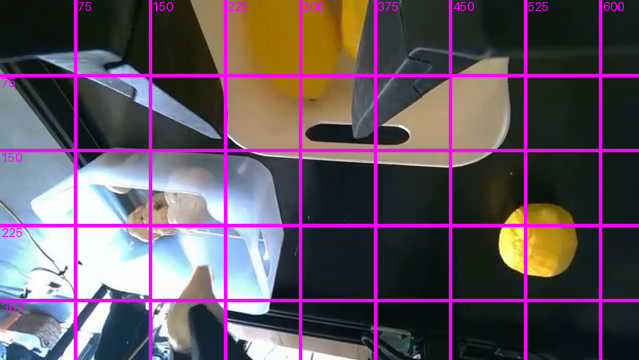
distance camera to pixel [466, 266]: 0.33 m
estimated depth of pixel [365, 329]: 0.45 m
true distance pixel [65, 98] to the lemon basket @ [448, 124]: 0.32 m
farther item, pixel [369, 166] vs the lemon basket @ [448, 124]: pixel [369, 166]
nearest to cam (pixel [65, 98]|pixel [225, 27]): pixel [225, 27]
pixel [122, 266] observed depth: 0.37 m
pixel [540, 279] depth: 0.32 m
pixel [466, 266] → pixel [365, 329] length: 0.18 m
